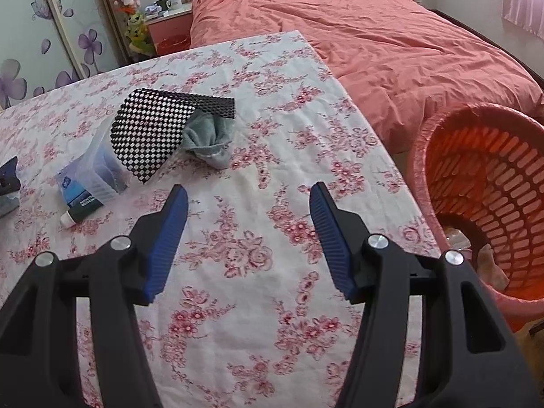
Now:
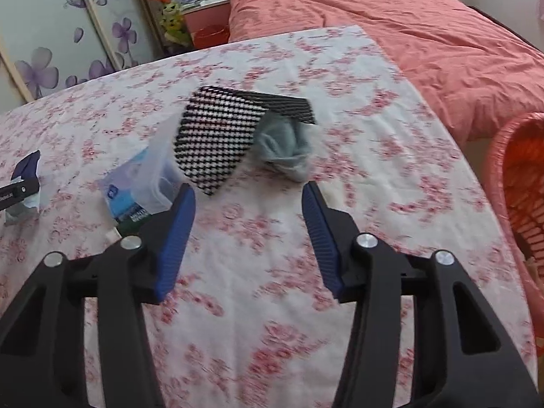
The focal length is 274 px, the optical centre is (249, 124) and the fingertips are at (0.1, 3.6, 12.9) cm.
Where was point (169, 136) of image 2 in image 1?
[106, 130]
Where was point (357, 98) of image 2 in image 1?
[282, 96]
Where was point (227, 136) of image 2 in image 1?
[160, 131]
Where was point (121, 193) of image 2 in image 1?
[73, 183]
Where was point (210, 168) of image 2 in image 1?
[144, 158]
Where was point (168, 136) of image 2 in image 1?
[105, 130]
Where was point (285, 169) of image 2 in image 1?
[204, 157]
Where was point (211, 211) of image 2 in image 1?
[144, 195]
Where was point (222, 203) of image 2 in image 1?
[154, 188]
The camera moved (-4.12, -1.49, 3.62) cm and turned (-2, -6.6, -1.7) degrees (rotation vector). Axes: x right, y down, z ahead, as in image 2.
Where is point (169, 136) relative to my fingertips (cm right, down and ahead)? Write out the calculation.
Same point in image 1: (106, 130)
Lens distortion: too large to triangulate
Depth ≈ 19.3 cm
Right of the camera ≈ -5.8 cm
Down from the camera ≈ 0.9 cm
From the fingertips = (right, down, depth) − fingertips = (-5.8, 0.9, 19.3) − (0.1, 3.6, 12.9) = (-5.9, -2.7, 6.4) cm
Between the fingers? no
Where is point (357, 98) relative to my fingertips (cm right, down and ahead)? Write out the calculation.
Same point in image 1: (282, 96)
Lens distortion: too large to triangulate
Depth ≈ 28.6 cm
Right of the camera ≈ 12.0 cm
Down from the camera ≈ -2.9 cm
From the fingertips = (right, down, depth) − fingertips = (12.0, -2.9, 28.6) − (0.1, 3.6, 12.9) = (11.9, -6.5, 15.7) cm
Between the fingers? no
